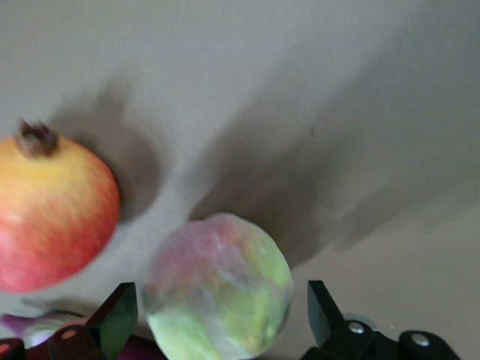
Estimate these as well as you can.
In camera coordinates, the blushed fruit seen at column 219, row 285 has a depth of thirteen centimetres.
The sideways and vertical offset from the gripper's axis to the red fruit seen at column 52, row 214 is seven centimetres to the left and five centimetres up.
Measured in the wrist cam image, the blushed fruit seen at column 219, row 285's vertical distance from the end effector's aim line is two centimetres up.
